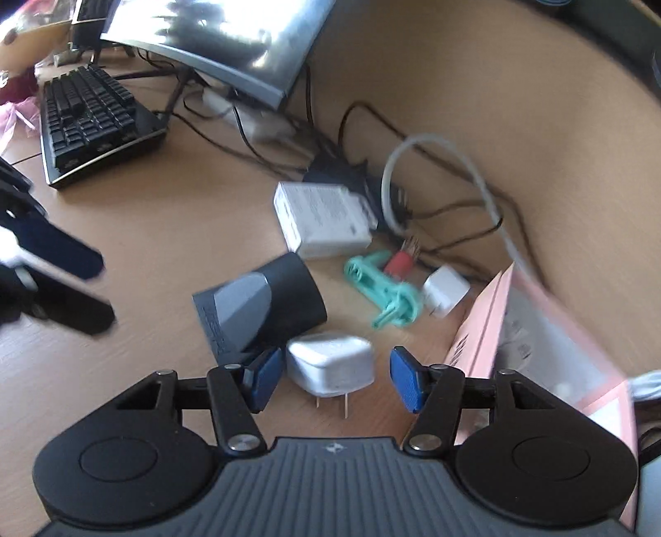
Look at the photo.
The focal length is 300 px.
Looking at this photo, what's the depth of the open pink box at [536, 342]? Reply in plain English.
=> The distance from the camera to the open pink box at [536, 342] is 242 mm.
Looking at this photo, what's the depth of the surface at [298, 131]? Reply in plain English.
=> The distance from the camera to the surface at [298, 131] is 394 mm.
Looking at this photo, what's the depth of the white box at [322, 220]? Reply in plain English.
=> The distance from the camera to the white box at [322, 220] is 247 mm.
